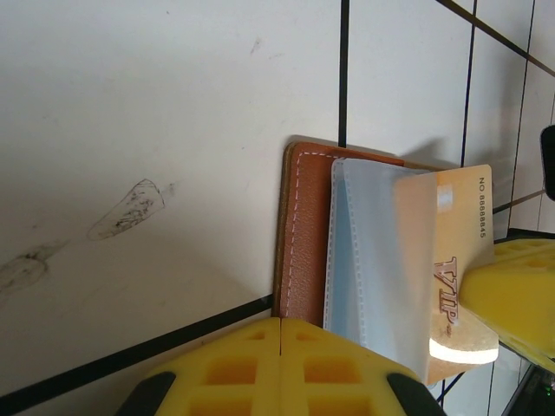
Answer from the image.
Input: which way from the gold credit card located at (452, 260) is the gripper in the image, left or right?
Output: left
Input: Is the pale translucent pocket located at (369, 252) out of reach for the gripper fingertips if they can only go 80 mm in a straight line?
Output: no
